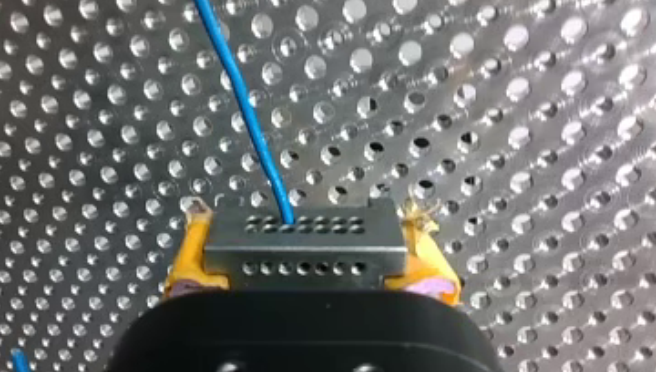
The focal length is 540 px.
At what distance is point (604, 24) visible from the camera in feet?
0.673

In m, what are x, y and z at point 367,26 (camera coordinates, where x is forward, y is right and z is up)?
(0.223, 0.016, 0.064)

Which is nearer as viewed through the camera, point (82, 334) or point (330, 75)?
point (330, 75)

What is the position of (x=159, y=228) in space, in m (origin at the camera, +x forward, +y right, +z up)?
(0.289, -0.091, -0.023)

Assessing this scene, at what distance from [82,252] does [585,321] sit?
26.6 cm

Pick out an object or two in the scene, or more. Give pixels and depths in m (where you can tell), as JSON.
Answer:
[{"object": "connector", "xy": [301, 223]}, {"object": "blue cable", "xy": [237, 95]}, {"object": "perforated table", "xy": [558, 113], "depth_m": 0.221}]

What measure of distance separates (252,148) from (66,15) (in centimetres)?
10.4

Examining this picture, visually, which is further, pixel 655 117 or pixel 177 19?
pixel 177 19

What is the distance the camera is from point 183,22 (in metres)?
0.238

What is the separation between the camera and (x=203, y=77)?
0.812 feet

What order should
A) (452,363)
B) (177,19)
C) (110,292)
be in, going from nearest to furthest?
(452,363), (177,19), (110,292)

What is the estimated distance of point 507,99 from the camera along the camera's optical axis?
22.3 centimetres

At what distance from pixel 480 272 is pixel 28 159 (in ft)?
0.791

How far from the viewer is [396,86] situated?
231mm

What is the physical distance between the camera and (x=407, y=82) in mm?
229

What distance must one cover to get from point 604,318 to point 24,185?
0.997 feet

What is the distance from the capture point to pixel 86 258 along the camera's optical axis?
0.310 metres

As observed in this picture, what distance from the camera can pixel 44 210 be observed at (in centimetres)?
30.2
